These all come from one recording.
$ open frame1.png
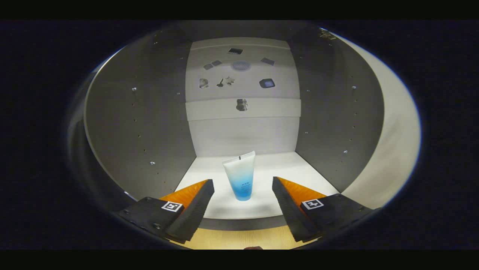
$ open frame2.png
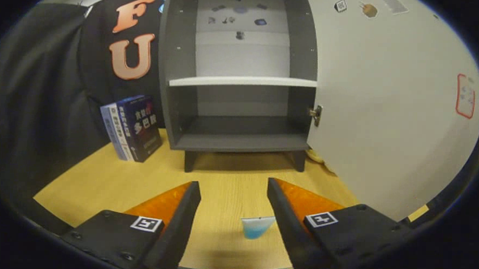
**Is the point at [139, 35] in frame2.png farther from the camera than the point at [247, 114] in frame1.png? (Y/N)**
Y

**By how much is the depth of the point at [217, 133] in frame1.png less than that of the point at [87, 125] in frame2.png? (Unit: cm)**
41.9 cm

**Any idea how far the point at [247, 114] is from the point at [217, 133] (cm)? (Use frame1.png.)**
12.3 cm

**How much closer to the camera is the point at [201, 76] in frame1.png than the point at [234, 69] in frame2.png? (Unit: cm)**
36.0 cm

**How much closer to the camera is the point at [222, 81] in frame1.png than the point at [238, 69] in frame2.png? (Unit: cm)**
35.0 cm

